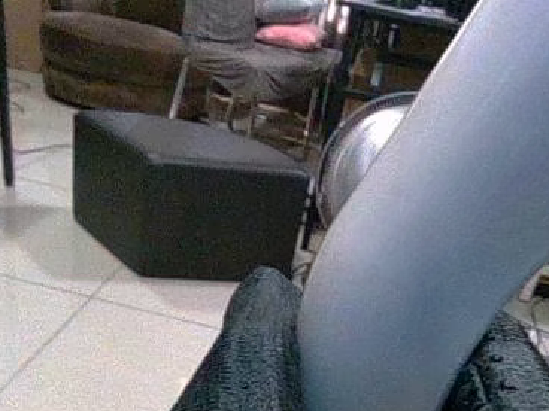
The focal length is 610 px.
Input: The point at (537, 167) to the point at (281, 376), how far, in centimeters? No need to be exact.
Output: 4 centimeters
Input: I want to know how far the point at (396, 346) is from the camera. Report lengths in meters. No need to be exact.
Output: 0.07 meters
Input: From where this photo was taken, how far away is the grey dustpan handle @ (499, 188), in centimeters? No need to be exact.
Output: 6 centimeters
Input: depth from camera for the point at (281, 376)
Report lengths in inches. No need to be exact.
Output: 3 inches
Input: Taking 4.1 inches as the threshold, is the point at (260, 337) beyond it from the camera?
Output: No
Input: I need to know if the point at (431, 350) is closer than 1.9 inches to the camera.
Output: No
